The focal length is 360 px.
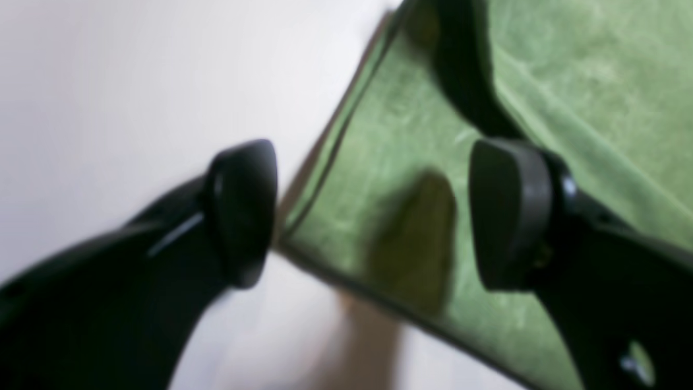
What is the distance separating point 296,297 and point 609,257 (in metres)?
0.09

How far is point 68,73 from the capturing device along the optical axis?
0.11 metres

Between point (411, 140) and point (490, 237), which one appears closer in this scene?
point (490, 237)

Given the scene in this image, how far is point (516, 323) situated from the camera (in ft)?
0.45

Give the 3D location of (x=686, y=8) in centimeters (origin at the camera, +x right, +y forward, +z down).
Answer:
(16.6, 15.7, -9.1)

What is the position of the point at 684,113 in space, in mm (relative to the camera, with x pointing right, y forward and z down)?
(163, 156, -39)

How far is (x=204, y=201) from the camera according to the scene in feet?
0.26

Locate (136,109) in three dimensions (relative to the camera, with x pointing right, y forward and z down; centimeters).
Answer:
(-6.4, 11.5, -2.7)

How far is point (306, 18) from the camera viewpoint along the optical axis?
0.12 metres

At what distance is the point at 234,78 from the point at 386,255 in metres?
0.08

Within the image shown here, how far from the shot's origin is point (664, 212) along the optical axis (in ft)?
0.49

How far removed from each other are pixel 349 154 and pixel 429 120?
0.03 m

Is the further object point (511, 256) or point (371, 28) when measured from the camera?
point (371, 28)

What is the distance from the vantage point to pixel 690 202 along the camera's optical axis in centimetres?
15.7

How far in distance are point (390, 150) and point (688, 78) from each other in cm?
15.8

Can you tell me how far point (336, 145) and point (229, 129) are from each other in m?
0.04

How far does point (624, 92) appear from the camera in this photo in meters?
0.15

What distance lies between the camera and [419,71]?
0.427 feet

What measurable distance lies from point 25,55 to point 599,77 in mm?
208

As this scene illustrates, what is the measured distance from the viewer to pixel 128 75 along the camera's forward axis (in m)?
0.12

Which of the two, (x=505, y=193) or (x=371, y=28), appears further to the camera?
(x=371, y=28)
